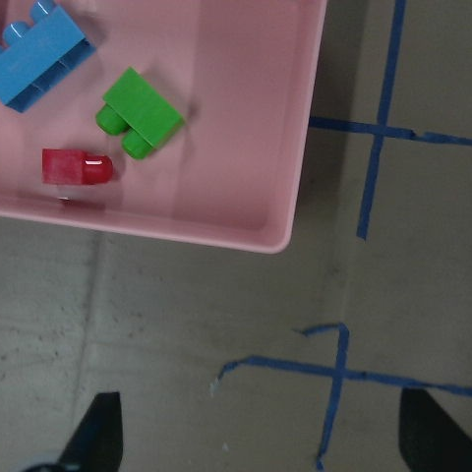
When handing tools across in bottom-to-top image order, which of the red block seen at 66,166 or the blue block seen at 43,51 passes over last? the blue block
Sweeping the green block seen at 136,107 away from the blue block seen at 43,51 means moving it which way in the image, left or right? right
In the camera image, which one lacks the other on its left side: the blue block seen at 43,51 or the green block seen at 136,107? the blue block
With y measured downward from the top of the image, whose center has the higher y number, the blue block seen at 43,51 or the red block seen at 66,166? the red block
